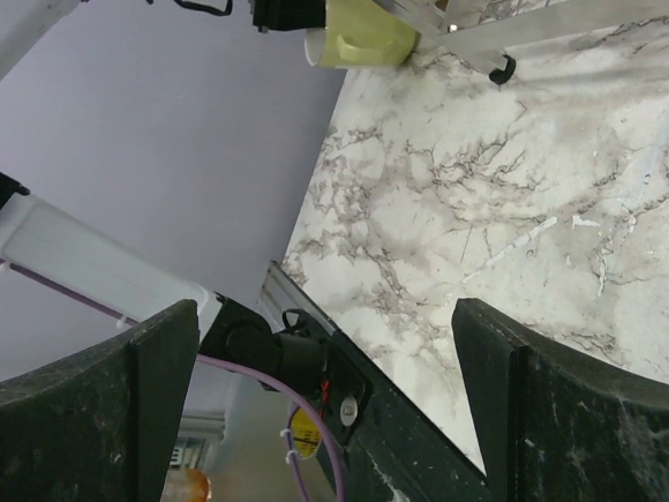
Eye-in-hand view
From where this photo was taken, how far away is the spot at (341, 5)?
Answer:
47.3 centimeters
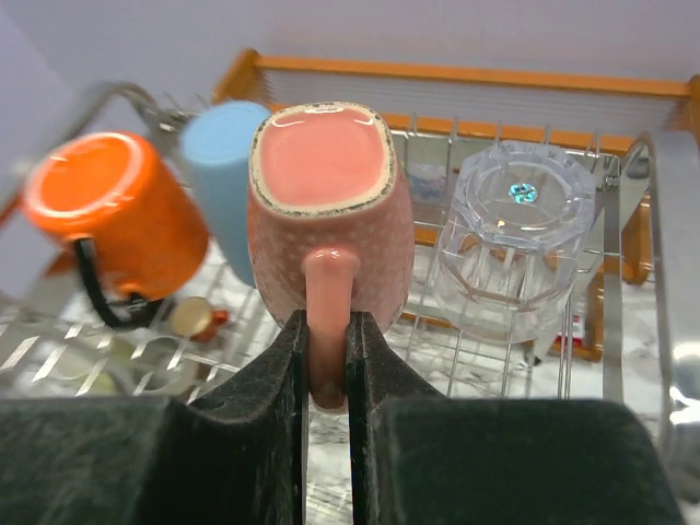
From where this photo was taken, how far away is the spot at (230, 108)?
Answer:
23.5 centimeters
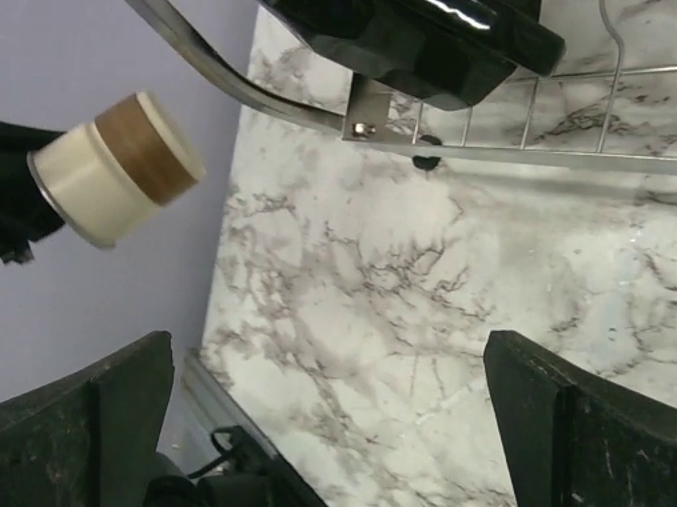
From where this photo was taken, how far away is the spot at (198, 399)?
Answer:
67.9 centimeters
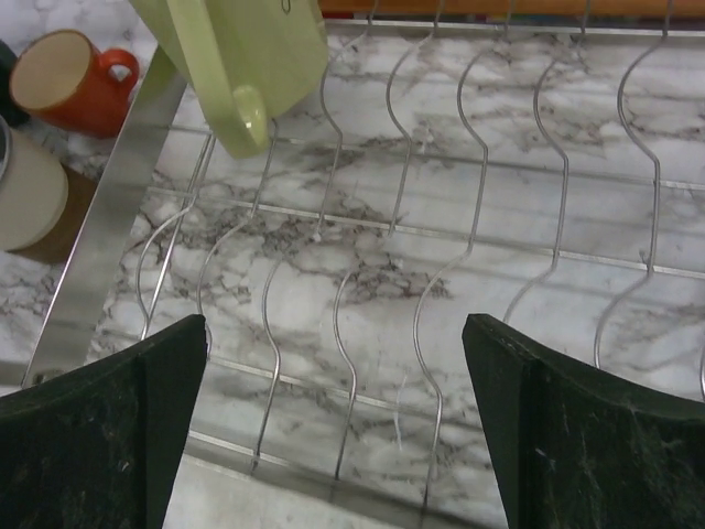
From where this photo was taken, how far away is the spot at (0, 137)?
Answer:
24.0 centimeters
